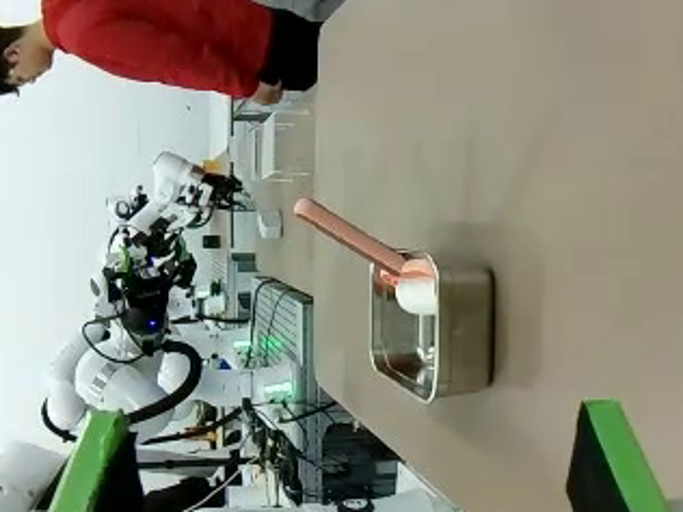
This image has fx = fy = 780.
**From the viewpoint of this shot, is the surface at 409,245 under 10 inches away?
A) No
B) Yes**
A

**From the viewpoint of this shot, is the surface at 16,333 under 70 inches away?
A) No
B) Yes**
A

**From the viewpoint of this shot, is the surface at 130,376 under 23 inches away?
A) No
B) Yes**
A

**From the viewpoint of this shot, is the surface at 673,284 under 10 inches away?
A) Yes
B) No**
B

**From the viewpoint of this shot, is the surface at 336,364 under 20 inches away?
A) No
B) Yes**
A

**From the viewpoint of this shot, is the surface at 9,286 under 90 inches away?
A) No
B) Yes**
A

